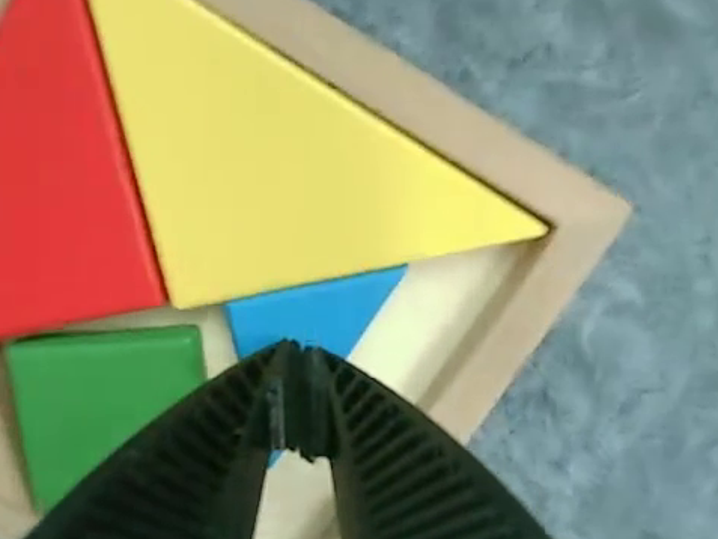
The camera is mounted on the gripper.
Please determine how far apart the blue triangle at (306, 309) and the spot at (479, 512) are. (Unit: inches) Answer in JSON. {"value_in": 2.1}
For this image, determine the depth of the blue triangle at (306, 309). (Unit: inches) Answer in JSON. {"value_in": 5.0}
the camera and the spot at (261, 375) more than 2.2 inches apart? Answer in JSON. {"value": true}
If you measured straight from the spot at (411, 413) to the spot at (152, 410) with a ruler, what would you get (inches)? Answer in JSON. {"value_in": 2.1}
